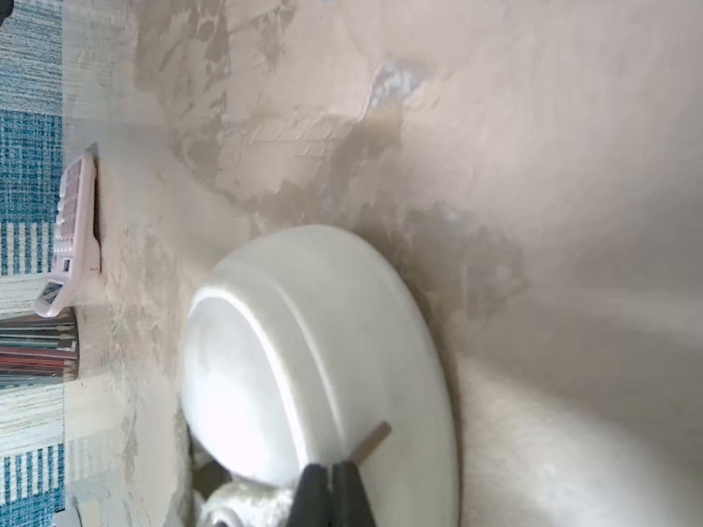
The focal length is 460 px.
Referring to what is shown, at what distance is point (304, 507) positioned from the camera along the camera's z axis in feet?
0.27

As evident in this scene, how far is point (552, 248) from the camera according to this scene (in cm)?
10.2

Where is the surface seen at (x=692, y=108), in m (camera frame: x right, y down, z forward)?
(0.059, -0.025, 0.081)

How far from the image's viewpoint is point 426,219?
127 millimetres

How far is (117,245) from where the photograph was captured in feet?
1.23

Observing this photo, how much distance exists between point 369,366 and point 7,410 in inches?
29.90

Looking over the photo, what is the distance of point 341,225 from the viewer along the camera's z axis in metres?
0.15

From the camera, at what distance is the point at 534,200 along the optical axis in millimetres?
104

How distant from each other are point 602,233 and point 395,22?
79mm

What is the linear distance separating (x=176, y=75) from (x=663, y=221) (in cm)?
25.3

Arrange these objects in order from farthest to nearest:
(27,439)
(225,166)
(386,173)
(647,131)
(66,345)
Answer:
(27,439), (66,345), (225,166), (386,173), (647,131)

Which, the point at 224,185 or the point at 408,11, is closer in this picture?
the point at 408,11

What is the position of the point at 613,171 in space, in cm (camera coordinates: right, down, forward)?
(5.0, -1.7, 9.1)

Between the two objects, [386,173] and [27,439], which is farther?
[27,439]

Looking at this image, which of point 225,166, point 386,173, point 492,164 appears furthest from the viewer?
point 225,166

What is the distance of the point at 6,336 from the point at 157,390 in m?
0.30

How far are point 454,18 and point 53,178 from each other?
0.68 meters

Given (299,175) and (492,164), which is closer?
(492,164)

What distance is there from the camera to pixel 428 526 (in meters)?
0.12

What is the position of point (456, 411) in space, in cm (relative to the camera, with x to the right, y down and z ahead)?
(2.7, 3.6, 12.5)

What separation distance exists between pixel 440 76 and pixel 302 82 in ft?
0.21

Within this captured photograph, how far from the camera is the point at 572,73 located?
95 mm

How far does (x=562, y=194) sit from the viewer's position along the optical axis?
0.325ft
